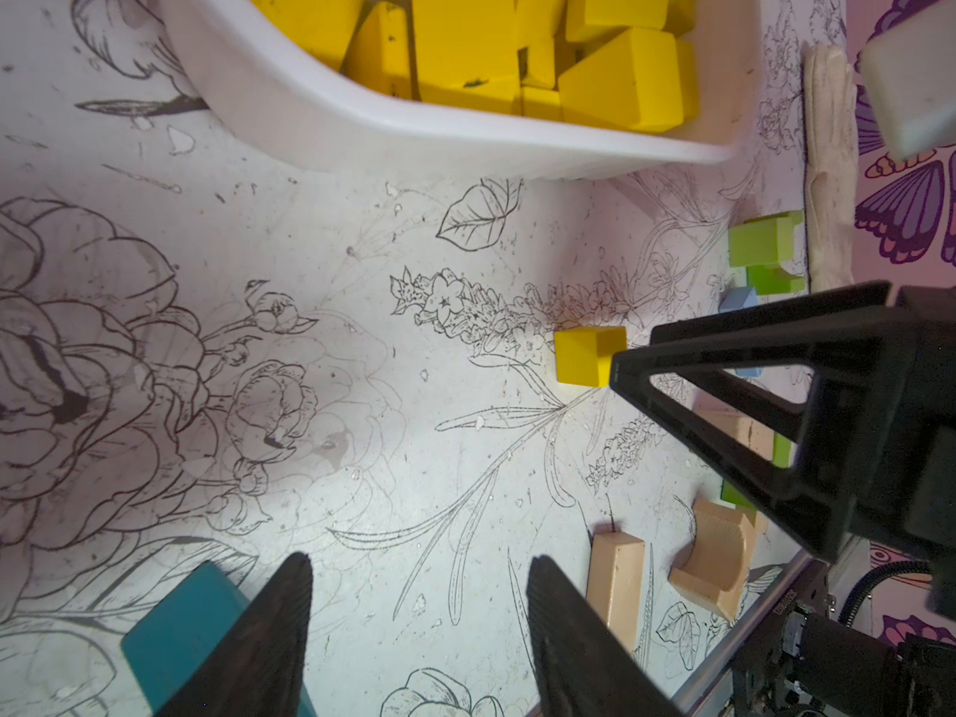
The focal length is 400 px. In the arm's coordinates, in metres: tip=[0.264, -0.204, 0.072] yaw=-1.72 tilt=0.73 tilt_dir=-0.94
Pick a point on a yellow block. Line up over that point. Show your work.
Yellow block: pixel (376, 66)
Spot straight below the gripper: (329, 500)
Gap right in the image ≈ 0.002 m
Gap up in the image ≈ 0.131 m
Image right, in the arm's axes = (cos(yaw), sin(yaw)) = (cos(-1.72), sin(-1.72)) = (-0.149, -0.989)
Image up, in the arm's axes = (-sin(yaw), cos(yaw)) = (0.989, -0.149)
Move = gap right · image right + gap up · image up = 0.002 · (-0.149, -0.989) + 0.131 · (0.989, -0.149) = (0.129, -0.021) m
Target = tip + move = (0.264, -0.204) + (0.129, -0.021) = (0.393, -0.225) m
Distance to move = √(0.129² + (-0.021)²) = 0.131 m
Lined up before the move (within 0.02 m)? 0.131 ≥ 0.02, so no
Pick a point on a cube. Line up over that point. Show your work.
Cube: pixel (588, 344)
Spot straight below the gripper: (329, 500)
Gap right in the image ≈ 0.118 m
Gap up in the image ≈ 0.054 m
Image right, in the arm's axes = (cos(yaw), sin(yaw)) = (cos(-1.72), sin(-1.72)) = (-0.149, -0.989)
Image up, in the arm's axes = (-sin(yaw), cos(yaw)) = (0.989, -0.149)
Move = gap right · image right + gap up · image up = 0.118 · (-0.149, -0.989) + 0.054 · (0.989, -0.149) = (0.036, -0.125) m
Target = tip + move = (0.264, -0.204) + (0.036, -0.125) = (0.300, -0.329) m
Distance to move = √(0.036² + (-0.125)²) = 0.130 m
Lined up before the move (within 0.02 m)? 0.130 ≥ 0.02, so no
